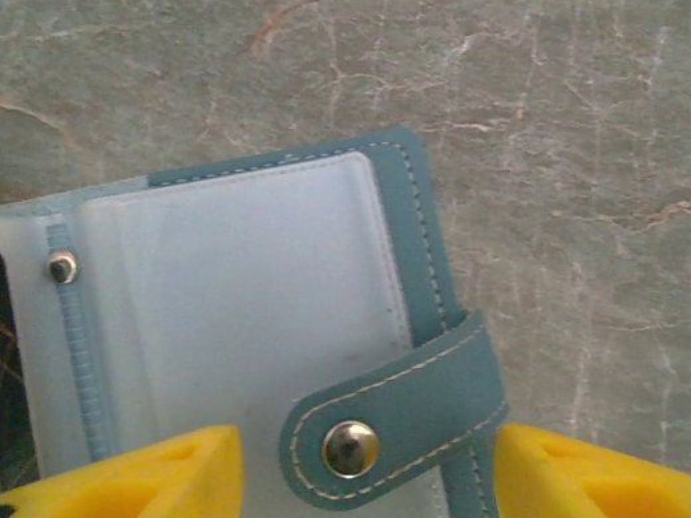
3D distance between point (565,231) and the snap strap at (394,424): 6.0 cm.
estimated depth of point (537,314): 11.6 cm.
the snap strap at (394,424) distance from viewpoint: 9.4 cm.
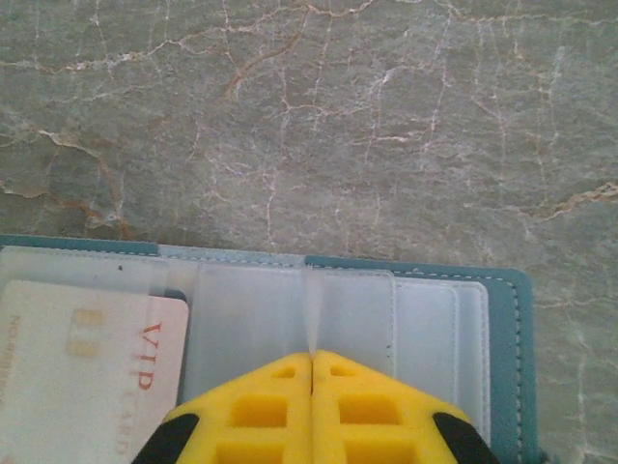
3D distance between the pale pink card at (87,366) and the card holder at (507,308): 10.9 cm.
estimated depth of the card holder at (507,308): 9.6 cm.
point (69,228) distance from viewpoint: 11.5 cm.
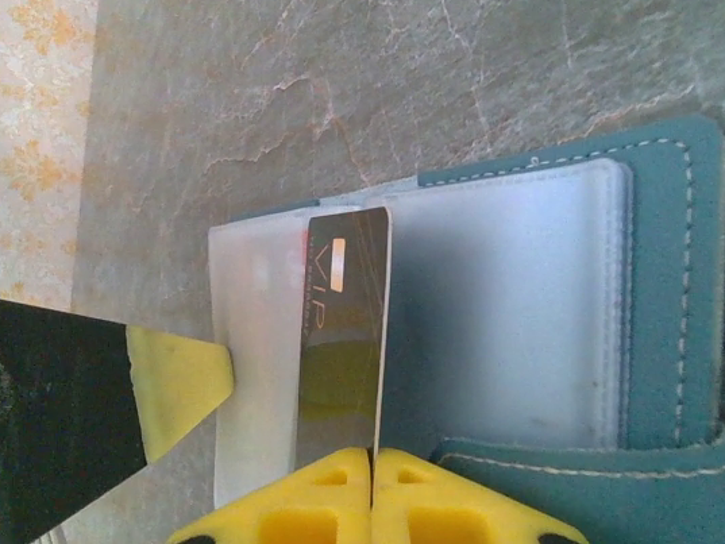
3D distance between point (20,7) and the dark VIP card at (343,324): 57.5 cm.
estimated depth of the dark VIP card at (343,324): 10.6 cm.
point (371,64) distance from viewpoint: 14.0 cm.
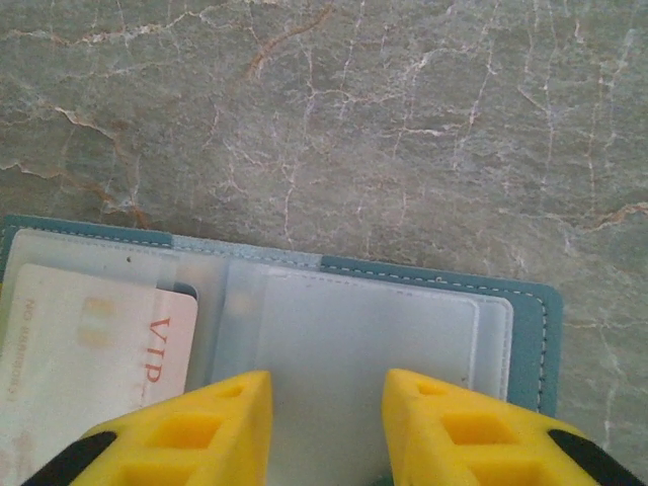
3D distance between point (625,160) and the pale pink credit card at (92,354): 14.3 cm.
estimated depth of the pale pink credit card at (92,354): 10.4 cm.
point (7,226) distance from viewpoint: 12.1 cm.
